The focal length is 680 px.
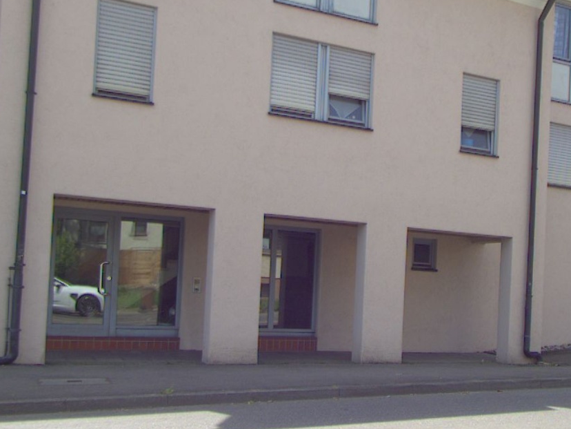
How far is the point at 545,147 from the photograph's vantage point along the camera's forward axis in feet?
42.0

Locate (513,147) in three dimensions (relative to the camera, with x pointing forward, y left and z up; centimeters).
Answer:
(1248, -419, 118)

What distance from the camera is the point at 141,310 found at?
1502 cm

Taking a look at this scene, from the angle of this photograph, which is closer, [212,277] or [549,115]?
[212,277]

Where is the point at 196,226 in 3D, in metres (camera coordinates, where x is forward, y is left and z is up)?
(11.87, 1.53, -0.20)

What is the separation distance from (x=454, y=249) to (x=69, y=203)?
7622 millimetres

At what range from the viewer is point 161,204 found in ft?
38.3

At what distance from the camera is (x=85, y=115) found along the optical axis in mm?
9541

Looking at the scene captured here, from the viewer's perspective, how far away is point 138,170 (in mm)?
9783

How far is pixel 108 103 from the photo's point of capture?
9.70 meters

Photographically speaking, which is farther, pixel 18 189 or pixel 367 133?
pixel 367 133

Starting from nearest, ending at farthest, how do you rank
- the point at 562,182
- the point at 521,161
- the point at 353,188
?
the point at 353,188
the point at 521,161
the point at 562,182

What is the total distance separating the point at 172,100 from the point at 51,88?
5.45ft

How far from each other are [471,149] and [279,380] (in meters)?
6.28

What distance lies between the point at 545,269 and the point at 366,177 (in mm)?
6050

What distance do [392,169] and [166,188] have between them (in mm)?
3845

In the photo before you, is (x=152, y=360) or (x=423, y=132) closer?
(x=152, y=360)

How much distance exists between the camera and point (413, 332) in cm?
1346

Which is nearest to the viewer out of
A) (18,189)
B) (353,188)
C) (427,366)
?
(18,189)

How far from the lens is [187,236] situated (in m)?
11.8

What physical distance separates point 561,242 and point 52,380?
1170cm

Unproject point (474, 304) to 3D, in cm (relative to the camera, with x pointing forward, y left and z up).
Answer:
(1411, -400, -182)

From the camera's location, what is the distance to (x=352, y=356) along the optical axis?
441 inches
